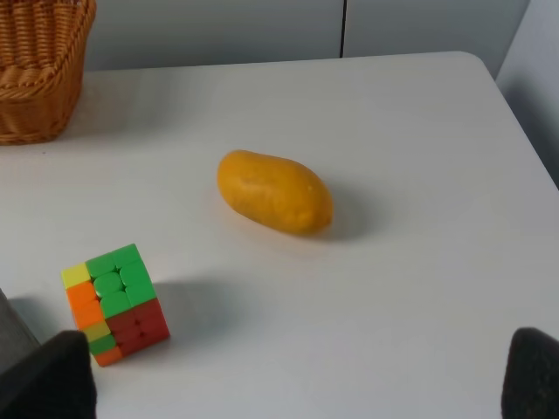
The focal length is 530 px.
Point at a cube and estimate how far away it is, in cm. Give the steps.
Location: (120, 301)
Edge pixels: (96, 257), (133, 353)
Size in the image = √((133 - 96)² + (353 - 257)²) = 103 px
Physical size ≈ 7.4 cm
Distance = focal length × physical size / size in the image = 530 × 7.4 / 103 = 38.1 cm
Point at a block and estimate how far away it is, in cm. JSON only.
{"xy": [11, 325], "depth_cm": 38.3}
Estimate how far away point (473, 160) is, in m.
0.53
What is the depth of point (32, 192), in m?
0.50
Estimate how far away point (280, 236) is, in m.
0.47
